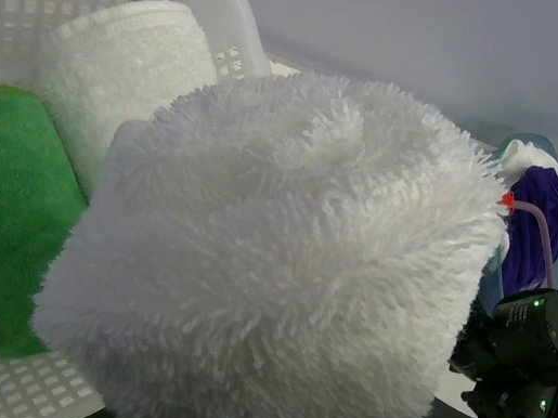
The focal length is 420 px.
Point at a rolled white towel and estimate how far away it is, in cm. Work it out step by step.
Pixel: (126, 81)
Edges: (54, 121), (208, 47)
Span in pixels = sqrt((208 - 54)^2 + (121 - 47)^2) = 171 px
True span: about 11.4 cm
Depth = focal length * true span / span in pixels = 420 * 11.4 / 171 = 28.0 cm
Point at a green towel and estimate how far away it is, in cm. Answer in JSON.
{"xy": [8, 206], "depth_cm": 23.4}
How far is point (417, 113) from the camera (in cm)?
9.5
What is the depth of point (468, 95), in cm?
59.7
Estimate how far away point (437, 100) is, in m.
0.616
